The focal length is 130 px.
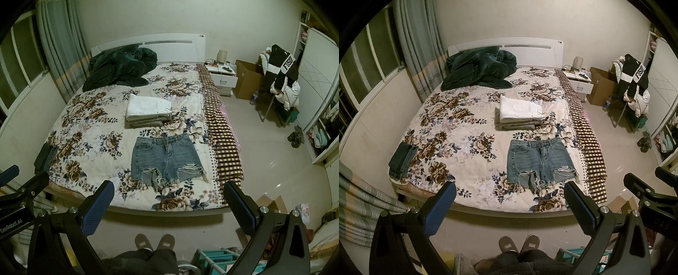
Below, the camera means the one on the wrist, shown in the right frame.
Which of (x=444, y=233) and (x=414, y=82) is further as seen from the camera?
(x=414, y=82)

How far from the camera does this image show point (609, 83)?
4.825 feet

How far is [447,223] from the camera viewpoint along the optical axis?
97.3 centimetres

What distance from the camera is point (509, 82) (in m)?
1.433

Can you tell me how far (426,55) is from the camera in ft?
4.166

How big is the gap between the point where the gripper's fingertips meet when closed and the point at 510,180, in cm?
68.1

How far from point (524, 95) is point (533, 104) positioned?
33.0cm

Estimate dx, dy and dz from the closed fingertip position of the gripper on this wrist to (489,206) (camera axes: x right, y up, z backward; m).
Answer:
(-0.120, -0.347, -0.577)

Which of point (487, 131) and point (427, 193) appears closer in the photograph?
point (427, 193)

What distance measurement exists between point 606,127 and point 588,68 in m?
1.121

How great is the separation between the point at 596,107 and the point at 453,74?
7.975ft

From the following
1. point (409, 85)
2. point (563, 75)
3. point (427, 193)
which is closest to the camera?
point (427, 193)

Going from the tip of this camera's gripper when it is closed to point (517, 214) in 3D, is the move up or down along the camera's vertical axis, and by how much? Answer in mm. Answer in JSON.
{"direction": "down", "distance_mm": 405}

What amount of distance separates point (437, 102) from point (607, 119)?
2.594m

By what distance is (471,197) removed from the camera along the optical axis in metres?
0.734

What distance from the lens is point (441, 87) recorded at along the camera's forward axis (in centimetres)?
148.6

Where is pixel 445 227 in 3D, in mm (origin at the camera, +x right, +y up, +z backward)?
(-620, -817, -947)

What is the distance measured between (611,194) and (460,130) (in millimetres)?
1709

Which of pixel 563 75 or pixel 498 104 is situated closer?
pixel 498 104

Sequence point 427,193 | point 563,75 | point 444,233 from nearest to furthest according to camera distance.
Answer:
1. point 427,193
2. point 444,233
3. point 563,75

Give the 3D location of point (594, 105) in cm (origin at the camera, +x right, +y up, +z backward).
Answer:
(160.6, 71.0, -196.6)

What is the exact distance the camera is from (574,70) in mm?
1745

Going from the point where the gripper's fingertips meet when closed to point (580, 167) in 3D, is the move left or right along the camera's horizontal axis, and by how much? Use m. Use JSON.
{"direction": "right", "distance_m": 0.488}

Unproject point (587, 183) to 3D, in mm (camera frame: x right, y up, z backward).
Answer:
(525, -270, -727)

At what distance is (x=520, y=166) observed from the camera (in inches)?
32.12

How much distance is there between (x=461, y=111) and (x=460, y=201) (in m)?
0.813

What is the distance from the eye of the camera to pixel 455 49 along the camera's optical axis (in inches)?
65.49
